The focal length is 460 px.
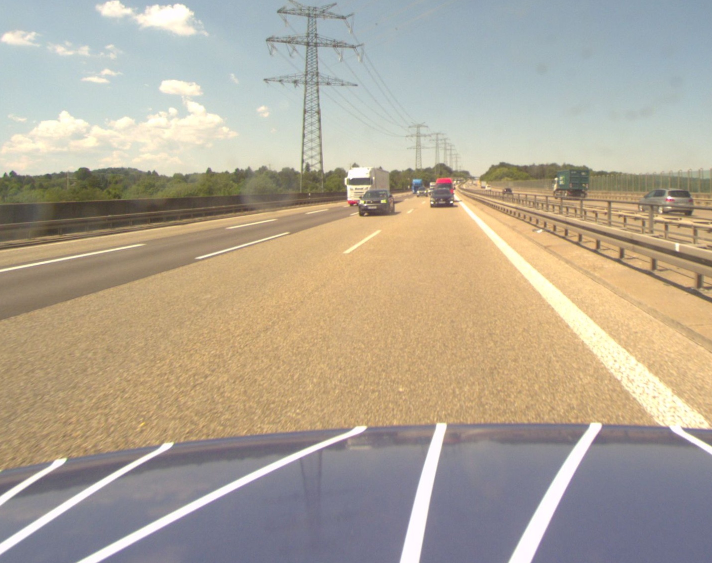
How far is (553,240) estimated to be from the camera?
1214 centimetres

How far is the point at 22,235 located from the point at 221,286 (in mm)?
14484

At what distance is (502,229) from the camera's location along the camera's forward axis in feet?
55.1

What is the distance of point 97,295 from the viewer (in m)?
9.29

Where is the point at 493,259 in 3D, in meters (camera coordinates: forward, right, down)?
(10.14, 3.18, -0.46)

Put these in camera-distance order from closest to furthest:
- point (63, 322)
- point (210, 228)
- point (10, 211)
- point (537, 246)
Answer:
point (63, 322)
point (537, 246)
point (10, 211)
point (210, 228)

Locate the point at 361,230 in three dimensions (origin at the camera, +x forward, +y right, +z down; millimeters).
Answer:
(18889, 337, -2104)

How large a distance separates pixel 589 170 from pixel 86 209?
4953 cm

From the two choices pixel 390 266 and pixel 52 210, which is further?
pixel 52 210

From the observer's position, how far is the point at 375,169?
1812 inches

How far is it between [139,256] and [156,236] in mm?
6726

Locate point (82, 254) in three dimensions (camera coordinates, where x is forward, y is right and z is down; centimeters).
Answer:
(1581, -807, -100)

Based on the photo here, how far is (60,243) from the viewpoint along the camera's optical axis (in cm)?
1905

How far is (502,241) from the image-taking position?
522 inches

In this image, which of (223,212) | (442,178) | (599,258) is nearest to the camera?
(599,258)

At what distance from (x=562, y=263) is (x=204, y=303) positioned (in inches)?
262

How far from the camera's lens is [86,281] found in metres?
10.7

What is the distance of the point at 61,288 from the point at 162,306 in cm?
343

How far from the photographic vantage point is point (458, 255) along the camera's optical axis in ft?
36.1

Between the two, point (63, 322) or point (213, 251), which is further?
point (213, 251)

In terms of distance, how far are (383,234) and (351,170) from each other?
2956cm

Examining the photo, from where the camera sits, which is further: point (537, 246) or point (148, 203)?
point (148, 203)

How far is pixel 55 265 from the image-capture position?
13.8 meters
